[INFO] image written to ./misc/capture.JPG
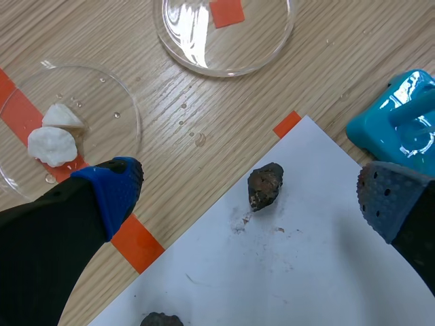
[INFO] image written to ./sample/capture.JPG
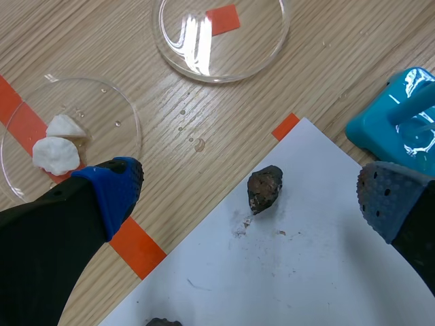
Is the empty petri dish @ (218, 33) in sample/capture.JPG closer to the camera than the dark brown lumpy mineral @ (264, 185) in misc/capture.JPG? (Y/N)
N

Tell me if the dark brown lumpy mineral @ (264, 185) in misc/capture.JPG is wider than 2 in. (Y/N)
N

